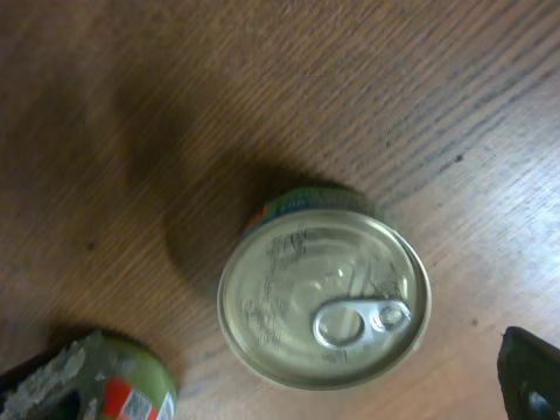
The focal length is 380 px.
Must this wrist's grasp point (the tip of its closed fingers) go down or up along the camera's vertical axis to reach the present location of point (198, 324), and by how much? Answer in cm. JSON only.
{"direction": "down", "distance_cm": 2.0}

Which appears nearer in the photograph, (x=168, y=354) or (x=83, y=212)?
(x=83, y=212)

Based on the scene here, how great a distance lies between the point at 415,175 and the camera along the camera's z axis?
6.00 inches

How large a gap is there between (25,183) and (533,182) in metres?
0.212

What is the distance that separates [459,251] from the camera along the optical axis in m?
0.162

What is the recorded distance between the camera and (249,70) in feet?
0.470

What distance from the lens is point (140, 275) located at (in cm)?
17.4

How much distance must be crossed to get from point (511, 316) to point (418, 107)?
0.110 meters

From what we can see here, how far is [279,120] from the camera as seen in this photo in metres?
0.149

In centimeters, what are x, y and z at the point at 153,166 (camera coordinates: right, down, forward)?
(-5.1, -1.8, 15.7)

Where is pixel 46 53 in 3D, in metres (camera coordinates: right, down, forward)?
(-0.087, -0.058, 0.145)

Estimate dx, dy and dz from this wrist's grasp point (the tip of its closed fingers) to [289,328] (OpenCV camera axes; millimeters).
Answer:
(-2, 10, 48)

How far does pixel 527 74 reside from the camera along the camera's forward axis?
137 mm

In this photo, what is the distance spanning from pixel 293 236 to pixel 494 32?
105mm

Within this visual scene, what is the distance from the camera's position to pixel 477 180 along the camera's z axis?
0.152 metres

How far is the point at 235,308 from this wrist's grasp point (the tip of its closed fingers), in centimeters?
5.0

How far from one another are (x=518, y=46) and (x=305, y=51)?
0.080m

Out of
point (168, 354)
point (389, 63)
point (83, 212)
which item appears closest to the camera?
point (389, 63)

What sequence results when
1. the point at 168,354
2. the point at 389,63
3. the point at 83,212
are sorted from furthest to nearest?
the point at 168,354
the point at 83,212
the point at 389,63

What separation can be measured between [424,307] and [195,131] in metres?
0.110

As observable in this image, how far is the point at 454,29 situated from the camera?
0.134 m

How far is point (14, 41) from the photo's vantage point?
0.145m

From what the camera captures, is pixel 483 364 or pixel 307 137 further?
pixel 483 364

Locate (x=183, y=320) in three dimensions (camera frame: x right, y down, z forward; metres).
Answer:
(-0.045, 0.052, 0.181)

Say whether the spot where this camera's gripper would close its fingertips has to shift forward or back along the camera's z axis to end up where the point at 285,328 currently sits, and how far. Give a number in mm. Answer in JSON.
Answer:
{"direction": "forward", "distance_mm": 48}

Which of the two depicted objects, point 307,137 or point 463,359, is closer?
point 307,137

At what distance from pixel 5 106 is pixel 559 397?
196mm
